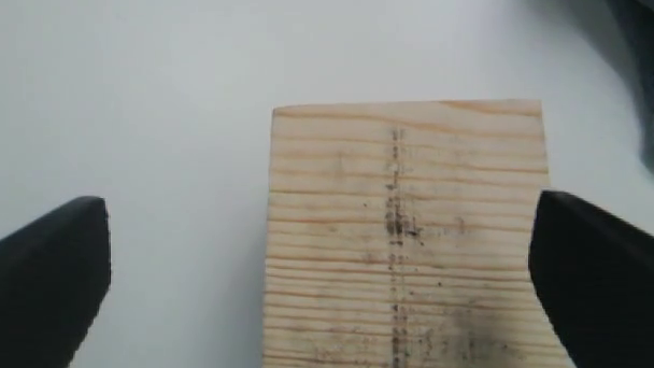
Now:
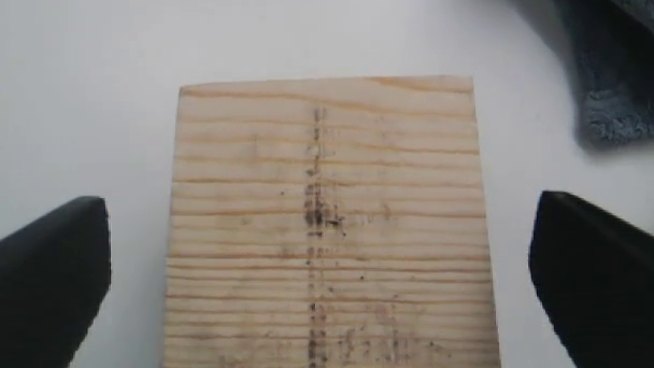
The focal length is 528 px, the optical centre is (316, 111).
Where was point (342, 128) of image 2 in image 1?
[419, 147]
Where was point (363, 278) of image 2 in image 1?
[440, 284]
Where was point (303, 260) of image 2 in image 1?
[386, 266]
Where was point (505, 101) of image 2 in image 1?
[569, 121]
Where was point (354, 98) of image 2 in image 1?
[430, 120]
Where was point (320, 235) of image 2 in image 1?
[400, 243]
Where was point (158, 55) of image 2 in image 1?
[240, 76]
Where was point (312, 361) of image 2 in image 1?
[396, 356]
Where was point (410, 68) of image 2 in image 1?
[475, 88]
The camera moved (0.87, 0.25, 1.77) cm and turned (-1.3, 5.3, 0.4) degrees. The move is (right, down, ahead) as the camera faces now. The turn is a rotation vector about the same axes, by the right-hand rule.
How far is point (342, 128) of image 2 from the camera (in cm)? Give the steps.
Same point in image 1: (419, 147)
Lens distortion: small
With the camera's turn undone = (419, 147) rotated by (1.3, -5.3, -0.4) degrees = (369, 134)
Parallax in x = 369 - 342 = 27 px
Pixels from centre = 369 - 316 = 53 px
Depth = (focal length × move right - pixels from centre × move ahead) / parallax = (528 × 0.87 - 53 × 1.77) / 27 = (459.36 - 93.81) / 27 = 365.55 / 27 = 13.5 cm
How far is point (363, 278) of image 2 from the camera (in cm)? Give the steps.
Same point in image 1: (440, 284)
Lens distortion: small
With the camera's turn undone = (440, 284) rotated by (1.3, -5.3, -0.4) degrees = (390, 267)
Parallax in x = 390 - 363 = 27 px
Pixels from centre = 390 - 316 = 74 px
Depth = (focal length × move right - pixels from centre × move ahead) / parallax = (528 × 0.87 - 74 × 1.77) / 27 = (459.36 - 130.98) / 27 = 328.38 / 27 = 12.2 cm
